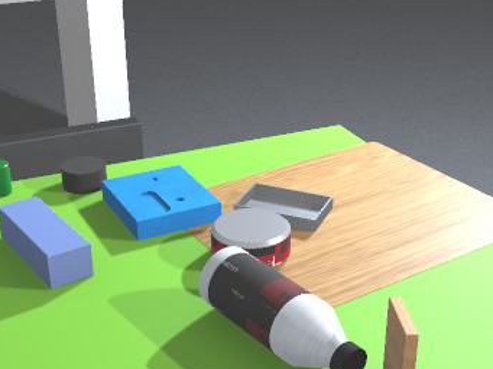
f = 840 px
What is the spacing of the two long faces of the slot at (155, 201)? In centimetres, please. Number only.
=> 2
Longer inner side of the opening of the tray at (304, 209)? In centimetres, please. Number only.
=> 10
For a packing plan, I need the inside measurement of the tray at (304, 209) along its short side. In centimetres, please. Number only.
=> 6
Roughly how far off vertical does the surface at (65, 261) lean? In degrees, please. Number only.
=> 0
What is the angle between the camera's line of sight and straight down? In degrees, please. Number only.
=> 65
